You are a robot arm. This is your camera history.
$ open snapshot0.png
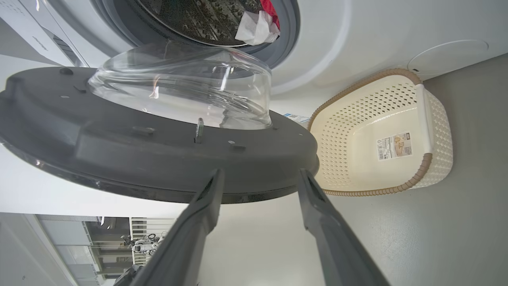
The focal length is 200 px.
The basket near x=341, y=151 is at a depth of twenty-three inches.
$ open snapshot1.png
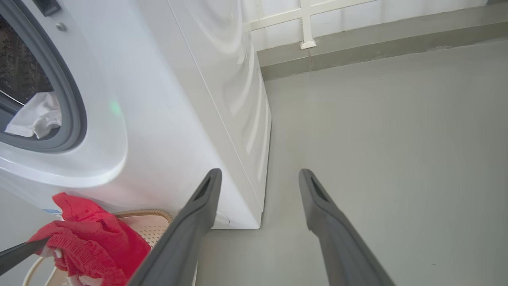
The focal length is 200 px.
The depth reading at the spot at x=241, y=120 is fifteen inches.
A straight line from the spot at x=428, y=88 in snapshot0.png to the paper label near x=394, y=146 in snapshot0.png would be six inches long.
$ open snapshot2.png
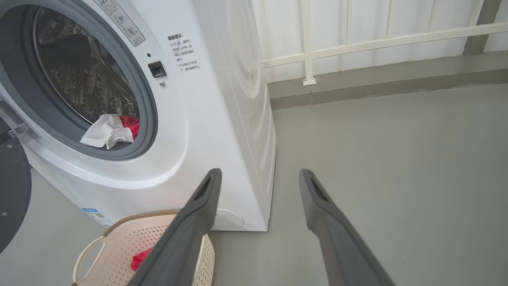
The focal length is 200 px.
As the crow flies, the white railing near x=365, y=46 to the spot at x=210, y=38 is forty-three inches.
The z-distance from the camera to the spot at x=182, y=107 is thirteen inches.
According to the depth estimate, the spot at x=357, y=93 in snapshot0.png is seventeen inches from the camera.
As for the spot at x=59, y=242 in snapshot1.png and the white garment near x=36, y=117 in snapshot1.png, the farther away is the white garment near x=36, y=117 in snapshot1.png.
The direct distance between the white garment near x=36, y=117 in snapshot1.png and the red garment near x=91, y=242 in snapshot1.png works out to eleven inches.
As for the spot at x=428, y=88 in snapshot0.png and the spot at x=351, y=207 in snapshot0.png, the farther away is the spot at x=351, y=207 in snapshot0.png.
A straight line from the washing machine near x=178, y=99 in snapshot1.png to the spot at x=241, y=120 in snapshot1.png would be seven inches long.
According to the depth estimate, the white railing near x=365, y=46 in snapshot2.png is forty inches from the camera.
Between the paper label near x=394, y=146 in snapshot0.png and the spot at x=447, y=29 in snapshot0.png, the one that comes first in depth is the spot at x=447, y=29 in snapshot0.png.
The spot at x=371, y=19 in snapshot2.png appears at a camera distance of thirty-eight inches.
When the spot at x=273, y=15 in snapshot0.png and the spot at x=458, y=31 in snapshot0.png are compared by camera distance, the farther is the spot at x=273, y=15 in snapshot0.png.
